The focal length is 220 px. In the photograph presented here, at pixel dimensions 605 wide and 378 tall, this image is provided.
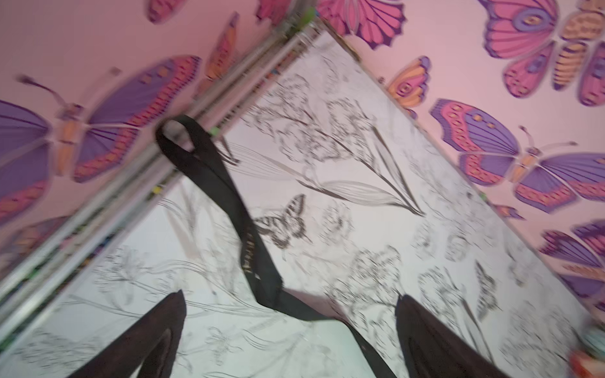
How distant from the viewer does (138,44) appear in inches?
6.66

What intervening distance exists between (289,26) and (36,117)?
38.6 cm

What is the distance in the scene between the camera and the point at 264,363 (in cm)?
26.3

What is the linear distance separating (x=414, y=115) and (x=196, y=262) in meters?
0.469

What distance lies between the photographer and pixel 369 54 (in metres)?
0.418

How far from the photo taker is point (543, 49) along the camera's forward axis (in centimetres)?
30.4

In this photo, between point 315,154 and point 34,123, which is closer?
point 34,123

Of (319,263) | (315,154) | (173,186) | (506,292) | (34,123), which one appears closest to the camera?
(34,123)

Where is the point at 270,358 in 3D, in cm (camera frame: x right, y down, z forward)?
(-4.0, 19.2, 26.6)

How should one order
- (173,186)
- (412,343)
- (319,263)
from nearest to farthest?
(412,343)
(173,186)
(319,263)

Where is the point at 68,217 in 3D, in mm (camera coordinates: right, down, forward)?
(-278, 32, 239)

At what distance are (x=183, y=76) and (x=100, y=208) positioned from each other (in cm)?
18.5

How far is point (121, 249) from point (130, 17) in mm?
205

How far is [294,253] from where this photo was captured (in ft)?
0.982

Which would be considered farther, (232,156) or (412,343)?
(232,156)

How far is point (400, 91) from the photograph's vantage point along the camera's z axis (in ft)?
1.442

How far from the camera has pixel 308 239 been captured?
1.019ft

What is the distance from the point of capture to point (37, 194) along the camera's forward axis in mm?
180

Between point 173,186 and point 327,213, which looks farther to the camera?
point 327,213

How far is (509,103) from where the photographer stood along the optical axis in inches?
14.41

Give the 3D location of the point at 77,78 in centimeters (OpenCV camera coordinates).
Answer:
(-16.2, -7.4, 14.4)

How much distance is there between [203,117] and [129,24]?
0.162m

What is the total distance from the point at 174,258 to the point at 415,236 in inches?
14.52
